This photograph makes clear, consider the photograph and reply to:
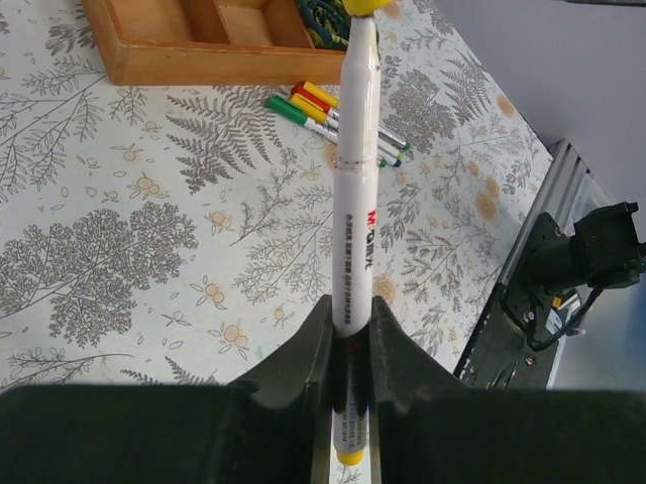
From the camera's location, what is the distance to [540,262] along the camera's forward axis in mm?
534

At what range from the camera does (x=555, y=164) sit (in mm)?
690

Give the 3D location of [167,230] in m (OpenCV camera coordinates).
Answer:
(-0.118, -0.009, 0.341)

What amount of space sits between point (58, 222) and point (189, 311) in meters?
0.105

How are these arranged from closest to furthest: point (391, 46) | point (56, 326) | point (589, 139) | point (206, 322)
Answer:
point (56, 326) < point (206, 322) < point (391, 46) < point (589, 139)

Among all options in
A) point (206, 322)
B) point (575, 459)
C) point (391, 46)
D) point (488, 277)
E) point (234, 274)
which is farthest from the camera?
point (391, 46)

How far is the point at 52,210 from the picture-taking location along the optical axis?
0.308 meters

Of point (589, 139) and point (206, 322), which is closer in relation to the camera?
point (206, 322)

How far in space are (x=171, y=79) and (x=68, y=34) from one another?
7.8cm

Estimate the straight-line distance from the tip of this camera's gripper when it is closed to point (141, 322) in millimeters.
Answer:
215

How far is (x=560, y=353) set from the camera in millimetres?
534

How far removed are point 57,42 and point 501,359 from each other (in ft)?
1.676

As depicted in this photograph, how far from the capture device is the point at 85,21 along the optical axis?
36.3cm

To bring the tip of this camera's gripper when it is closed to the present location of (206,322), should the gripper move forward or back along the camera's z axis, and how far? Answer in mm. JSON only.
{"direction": "forward", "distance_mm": 185}

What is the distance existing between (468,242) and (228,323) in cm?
31.1

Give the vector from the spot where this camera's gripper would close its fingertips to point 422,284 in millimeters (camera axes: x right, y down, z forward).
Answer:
(96, 25, 307)

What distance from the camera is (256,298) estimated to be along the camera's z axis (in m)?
0.359

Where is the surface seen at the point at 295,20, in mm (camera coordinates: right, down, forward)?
(-26, -215, 425)

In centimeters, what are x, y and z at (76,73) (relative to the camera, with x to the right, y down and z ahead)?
(-18.7, -12.9, 34.6)

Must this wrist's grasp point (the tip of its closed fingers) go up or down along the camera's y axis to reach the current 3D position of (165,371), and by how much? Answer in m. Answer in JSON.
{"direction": "down", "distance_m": 0.069}

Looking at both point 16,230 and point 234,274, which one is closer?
point 16,230

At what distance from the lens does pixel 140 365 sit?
30.2 cm

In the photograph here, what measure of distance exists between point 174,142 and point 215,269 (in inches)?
4.38

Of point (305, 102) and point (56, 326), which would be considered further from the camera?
point (305, 102)

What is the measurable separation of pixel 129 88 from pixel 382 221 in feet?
0.846

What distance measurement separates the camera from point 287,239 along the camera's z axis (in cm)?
39.1

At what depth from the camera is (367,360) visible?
107mm
